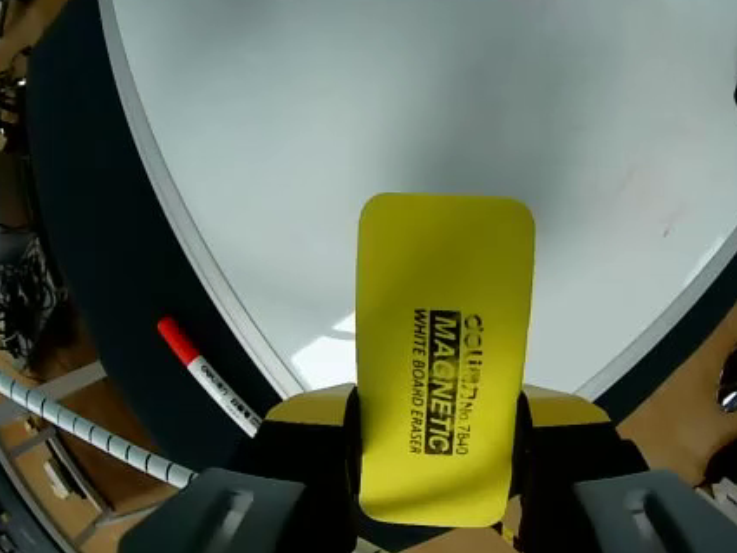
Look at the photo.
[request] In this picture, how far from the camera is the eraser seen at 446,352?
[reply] Judging by eye, the eraser seen at 446,352 is 91 mm from the camera.
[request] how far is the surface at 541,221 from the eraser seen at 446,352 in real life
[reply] Between the eraser seen at 446,352 and the surface at 541,221, the distance is 151 mm.
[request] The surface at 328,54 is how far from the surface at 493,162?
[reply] The 3D distance between the surface at 493,162 and the surface at 328,54 comes to 129 mm.
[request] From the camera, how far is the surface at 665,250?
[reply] Judging by eye, the surface at 665,250 is 196 mm from the camera.
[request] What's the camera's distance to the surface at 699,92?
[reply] The surface at 699,92 appears at a camera distance of 174 mm.
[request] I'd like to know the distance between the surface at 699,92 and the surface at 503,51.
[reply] The direct distance between the surface at 699,92 and the surface at 503,51 works out to 179 mm.
